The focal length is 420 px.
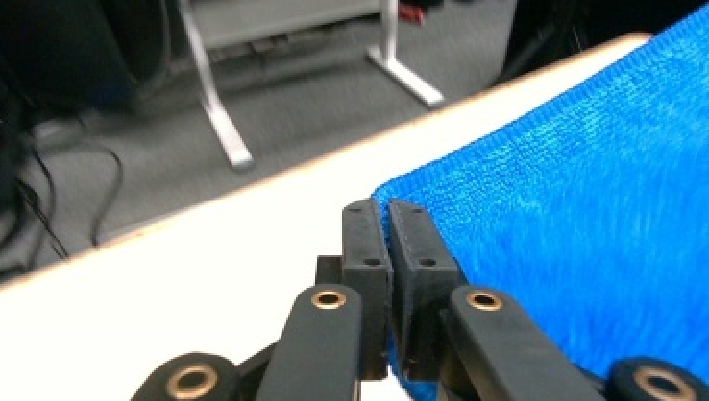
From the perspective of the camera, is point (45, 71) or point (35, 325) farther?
point (45, 71)

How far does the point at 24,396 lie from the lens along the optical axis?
225mm

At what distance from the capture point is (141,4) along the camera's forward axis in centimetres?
152.7

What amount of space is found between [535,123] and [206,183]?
126.7cm

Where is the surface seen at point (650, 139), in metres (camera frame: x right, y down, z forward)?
(0.117, -0.024, 0.169)

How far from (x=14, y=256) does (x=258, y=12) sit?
1057 millimetres

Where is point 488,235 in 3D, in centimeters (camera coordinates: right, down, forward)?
(4.8, 1.3, 15.2)

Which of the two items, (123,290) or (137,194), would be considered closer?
(123,290)

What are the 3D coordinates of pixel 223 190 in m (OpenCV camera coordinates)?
(-0.406, -0.029, 1.282)

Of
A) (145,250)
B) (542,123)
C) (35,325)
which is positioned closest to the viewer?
(542,123)

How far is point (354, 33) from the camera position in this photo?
2021 mm

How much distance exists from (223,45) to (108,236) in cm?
75.2

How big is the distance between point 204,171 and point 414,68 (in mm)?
988

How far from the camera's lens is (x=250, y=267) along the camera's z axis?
0.29 meters

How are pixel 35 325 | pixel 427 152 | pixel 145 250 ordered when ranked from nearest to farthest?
pixel 35 325 → pixel 145 250 → pixel 427 152

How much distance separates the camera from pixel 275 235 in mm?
308

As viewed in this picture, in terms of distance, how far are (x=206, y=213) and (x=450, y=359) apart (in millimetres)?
284

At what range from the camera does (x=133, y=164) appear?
1370mm

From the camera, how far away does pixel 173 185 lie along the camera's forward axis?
4.267ft

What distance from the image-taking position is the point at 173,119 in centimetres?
154.0

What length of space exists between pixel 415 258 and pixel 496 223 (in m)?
0.08

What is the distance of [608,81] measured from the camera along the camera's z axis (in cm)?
16.3

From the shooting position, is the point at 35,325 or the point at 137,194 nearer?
the point at 35,325
